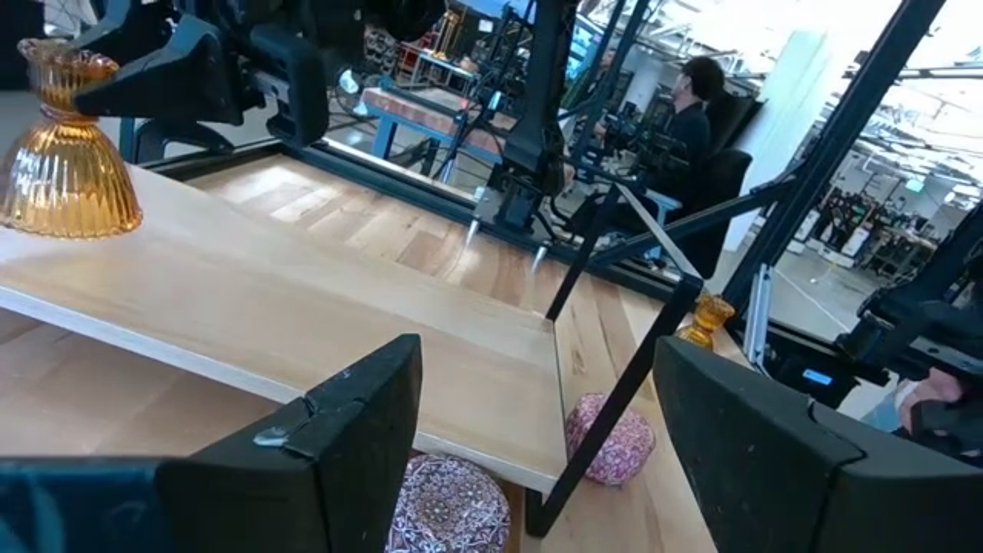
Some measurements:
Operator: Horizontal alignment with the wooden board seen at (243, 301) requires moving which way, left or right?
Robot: left
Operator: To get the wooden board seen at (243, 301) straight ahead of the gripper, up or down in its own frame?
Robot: down
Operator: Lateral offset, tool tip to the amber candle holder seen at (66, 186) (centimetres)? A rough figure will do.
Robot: 24 cm left
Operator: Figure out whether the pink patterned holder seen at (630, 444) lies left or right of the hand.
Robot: right
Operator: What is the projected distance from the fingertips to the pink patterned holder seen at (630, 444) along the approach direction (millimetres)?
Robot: 183 mm
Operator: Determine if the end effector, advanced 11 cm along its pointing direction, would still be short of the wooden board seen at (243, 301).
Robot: yes
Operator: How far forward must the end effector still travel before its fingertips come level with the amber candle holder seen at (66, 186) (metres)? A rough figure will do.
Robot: 0.17 m
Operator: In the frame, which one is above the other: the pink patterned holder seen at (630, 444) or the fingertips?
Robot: the fingertips
